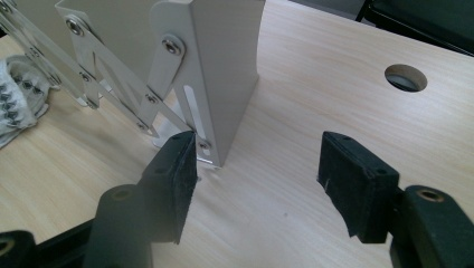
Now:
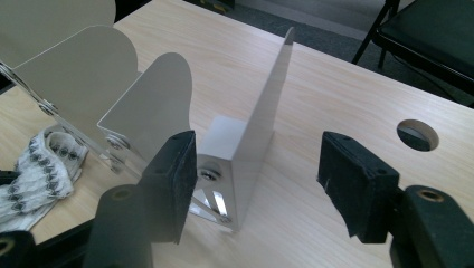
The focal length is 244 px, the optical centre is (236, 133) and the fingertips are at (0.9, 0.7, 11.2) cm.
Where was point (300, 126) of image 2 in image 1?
[286, 72]
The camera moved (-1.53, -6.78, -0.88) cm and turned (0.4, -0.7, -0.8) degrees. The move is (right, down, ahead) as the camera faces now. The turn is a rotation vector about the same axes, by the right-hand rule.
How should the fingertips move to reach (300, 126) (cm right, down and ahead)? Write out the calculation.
Same point in image 1: (286, 72)
Lens distortion: small
Corrected for the turn = (286, 72) rotated by (-0.4, 0.7, 0.8) degrees = (290, 74)
Shift in y = 74 - 126 = -52 px
Pixels from centre = 74 - 133 = -59 px
Depth = (focal length * move down - pixels from centre * move ahead) / shift = (244 * (-6.78) - (-59) * (-0.88)) / (-52) = (-1654.32 - 51.92) / (-52) = -1706.24 / (-52) = 32.8 cm
Right of the camera = (x - centre x) * depth / focal length = (300 - 236) * 32.8 / 244 = 8.6 cm
Down from the camera = (y - centre y) * depth / focal length = (126 - 133) * 32.8 / 244 = -0.9 cm
Offset = (right, down, depth) - fingertips = (8.6, -0.9, 32.8) - (0.9, 0.7, 11.2) = (7.7, -1.6, 21.6) cm
If I closed now, would that point be between the fingertips? no
